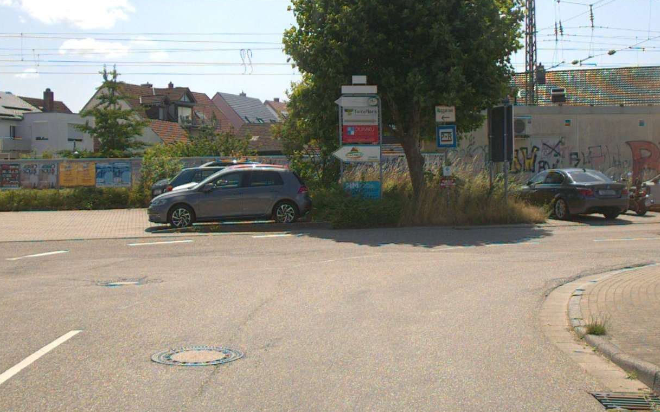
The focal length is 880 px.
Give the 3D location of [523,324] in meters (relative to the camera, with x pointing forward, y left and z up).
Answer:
(9.20, -2.03, -1.19)

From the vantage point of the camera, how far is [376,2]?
906 inches

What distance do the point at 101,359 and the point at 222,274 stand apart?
654cm

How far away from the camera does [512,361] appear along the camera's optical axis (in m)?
7.30

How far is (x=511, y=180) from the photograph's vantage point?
98.8 ft

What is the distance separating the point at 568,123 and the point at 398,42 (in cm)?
1024

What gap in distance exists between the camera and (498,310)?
10.2m

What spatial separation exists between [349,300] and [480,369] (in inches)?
160

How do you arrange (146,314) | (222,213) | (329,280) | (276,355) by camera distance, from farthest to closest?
(222,213)
(329,280)
(146,314)
(276,355)

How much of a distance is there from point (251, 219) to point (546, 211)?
822 cm

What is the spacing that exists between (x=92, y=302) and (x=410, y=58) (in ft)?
58.6

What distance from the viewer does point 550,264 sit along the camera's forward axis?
15.3m

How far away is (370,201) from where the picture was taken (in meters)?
23.2

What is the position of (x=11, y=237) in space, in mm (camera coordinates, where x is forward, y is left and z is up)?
(21103, 7609, -711)

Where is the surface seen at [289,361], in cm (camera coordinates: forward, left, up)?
(721, 33, -122)

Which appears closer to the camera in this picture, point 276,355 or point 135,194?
point 276,355

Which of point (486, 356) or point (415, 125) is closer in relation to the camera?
point (486, 356)

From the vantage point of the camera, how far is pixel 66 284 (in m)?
13.0

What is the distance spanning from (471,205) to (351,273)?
36.5 feet

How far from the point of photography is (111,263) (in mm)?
16161

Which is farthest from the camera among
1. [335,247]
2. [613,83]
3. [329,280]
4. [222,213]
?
[613,83]

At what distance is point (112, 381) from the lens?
6537 millimetres

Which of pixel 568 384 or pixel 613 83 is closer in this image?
pixel 568 384
